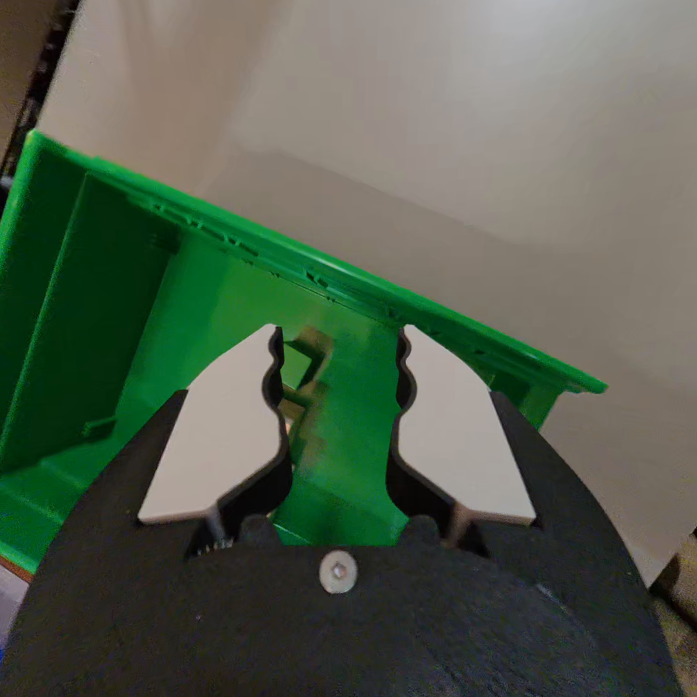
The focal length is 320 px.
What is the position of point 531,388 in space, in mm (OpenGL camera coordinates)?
(102, -22, -180)

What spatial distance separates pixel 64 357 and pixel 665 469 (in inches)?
16.19

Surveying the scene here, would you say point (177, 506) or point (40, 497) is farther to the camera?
point (40, 497)

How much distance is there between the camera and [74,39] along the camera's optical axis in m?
0.252

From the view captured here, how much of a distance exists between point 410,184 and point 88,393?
28.1cm

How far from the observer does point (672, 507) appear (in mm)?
223

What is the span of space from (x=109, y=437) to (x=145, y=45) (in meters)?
0.311

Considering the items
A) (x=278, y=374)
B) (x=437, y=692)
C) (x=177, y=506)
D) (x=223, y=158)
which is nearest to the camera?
(x=437, y=692)

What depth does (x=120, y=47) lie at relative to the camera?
24.9 centimetres

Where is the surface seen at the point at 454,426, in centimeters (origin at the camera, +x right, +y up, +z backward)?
(2.7, -1.9, -8.0)

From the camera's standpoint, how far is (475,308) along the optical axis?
0.755 feet

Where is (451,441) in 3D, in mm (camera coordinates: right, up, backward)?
(24, -22, -76)

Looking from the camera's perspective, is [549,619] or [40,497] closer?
[549,619]

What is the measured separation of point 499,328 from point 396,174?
13.2 cm

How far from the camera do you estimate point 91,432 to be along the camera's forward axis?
25.0 centimetres

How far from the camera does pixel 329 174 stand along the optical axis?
0.236 metres

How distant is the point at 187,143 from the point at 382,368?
0.229 m

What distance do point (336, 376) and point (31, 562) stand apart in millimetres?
201

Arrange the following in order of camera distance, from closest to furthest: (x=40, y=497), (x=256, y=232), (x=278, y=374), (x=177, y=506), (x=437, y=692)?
(x=437, y=692) < (x=177, y=506) < (x=278, y=374) < (x=256, y=232) < (x=40, y=497)

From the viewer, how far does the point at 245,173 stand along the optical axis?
24.4cm

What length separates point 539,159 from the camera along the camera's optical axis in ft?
0.719

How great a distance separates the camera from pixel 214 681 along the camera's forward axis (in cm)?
3.9
